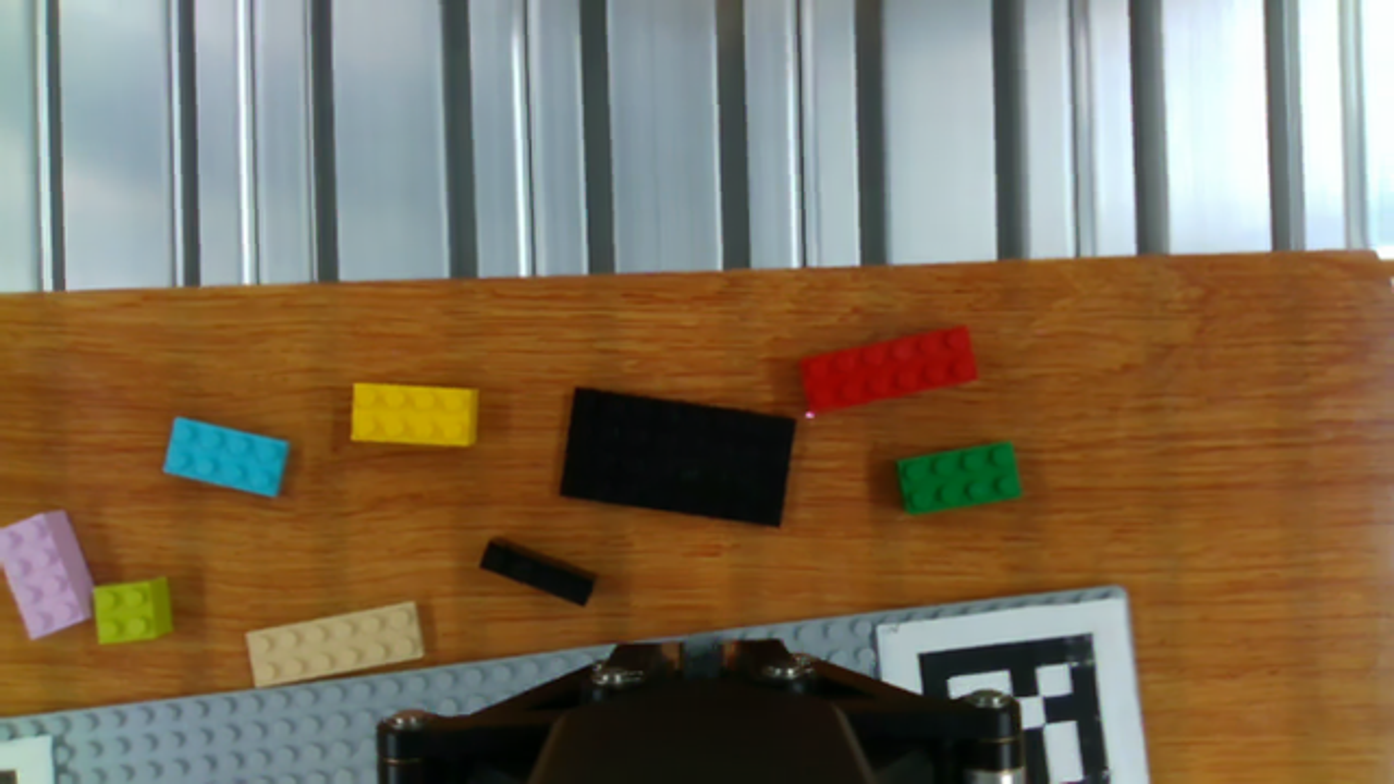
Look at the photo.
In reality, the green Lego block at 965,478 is 1.5 centimetres wide.
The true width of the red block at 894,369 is 1.6 centimetres.
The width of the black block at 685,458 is 3.1 centimetres.
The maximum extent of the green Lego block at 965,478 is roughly 3.2 centimetres.
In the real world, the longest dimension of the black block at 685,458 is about 6.3 centimetres.
